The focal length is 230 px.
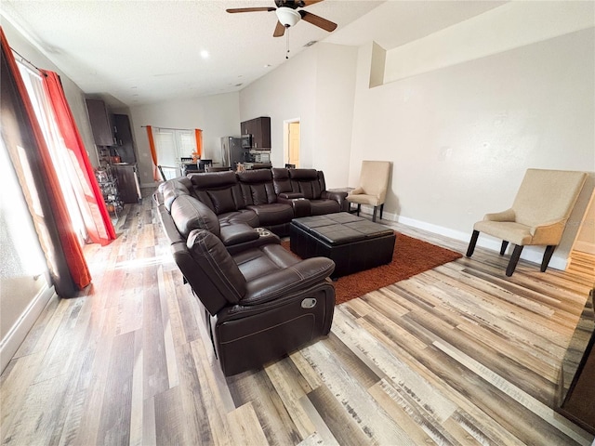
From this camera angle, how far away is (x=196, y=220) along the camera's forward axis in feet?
4.31

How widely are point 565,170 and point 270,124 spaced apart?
5.64m

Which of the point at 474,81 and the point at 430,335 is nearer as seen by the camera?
the point at 430,335

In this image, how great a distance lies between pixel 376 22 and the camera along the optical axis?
11.3 feet

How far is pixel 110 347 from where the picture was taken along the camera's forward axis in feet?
5.02

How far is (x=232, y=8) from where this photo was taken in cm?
239

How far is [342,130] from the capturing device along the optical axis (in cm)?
476

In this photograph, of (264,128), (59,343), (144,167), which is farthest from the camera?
(144,167)

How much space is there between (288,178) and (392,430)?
336cm

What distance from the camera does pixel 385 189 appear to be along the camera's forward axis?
4.18 m

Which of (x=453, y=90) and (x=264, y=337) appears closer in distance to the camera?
(x=264, y=337)

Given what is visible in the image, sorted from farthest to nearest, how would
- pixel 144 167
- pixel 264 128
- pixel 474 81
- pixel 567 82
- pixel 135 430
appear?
pixel 144 167 > pixel 264 128 > pixel 474 81 > pixel 567 82 > pixel 135 430

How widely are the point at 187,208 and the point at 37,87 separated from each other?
3.01 metres

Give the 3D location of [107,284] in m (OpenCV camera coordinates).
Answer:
(-1.83, 0.60, 2.24)

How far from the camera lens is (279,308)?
1.26m

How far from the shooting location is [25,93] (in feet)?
6.07

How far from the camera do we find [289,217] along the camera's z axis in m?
3.36

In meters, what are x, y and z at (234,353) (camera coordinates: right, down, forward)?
(-0.33, 0.69, 1.22)

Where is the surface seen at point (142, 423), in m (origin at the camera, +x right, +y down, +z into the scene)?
(-0.74, 0.96, 1.11)

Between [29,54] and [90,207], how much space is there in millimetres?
1766

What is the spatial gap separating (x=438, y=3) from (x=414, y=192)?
2471mm

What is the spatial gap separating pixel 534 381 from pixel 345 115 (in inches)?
180

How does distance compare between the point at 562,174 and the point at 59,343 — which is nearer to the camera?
the point at 59,343
